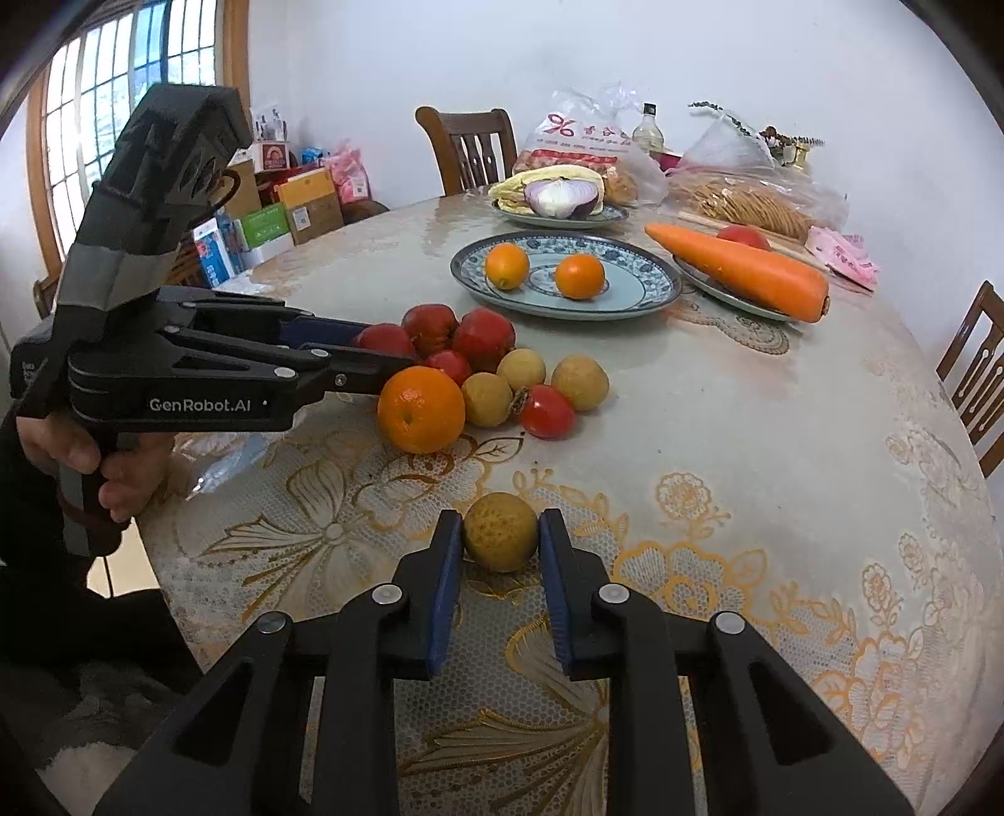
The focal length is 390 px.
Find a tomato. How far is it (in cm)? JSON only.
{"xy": [545, 412], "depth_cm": 15.9}
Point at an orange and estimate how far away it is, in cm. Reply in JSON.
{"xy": [420, 409], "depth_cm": 14.2}
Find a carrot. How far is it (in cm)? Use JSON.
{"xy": [779, 282], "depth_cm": 22.1}
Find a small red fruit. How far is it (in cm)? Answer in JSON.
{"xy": [482, 335], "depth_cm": 18.5}
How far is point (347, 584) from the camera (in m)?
0.119
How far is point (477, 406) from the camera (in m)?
0.161
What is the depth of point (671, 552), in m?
0.127
